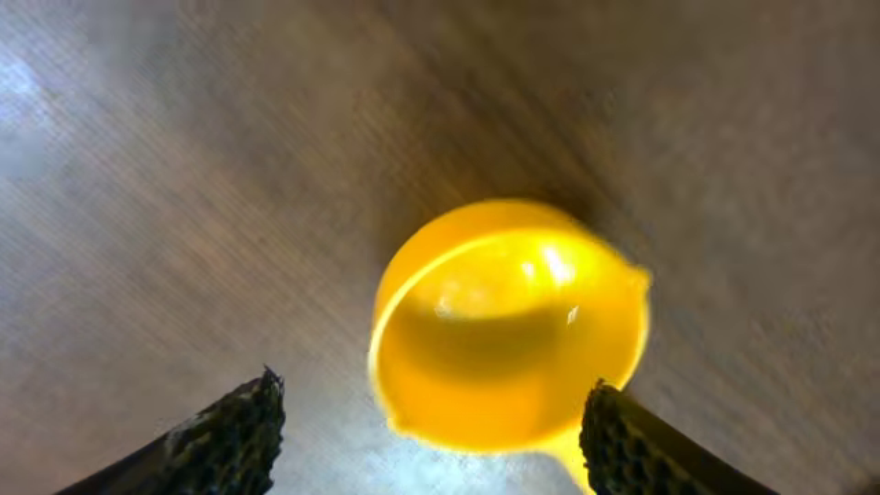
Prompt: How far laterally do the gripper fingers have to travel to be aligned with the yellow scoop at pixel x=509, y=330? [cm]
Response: 2.1 centimetres to the right

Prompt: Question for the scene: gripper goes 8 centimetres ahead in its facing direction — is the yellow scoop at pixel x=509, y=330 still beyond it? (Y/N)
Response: N

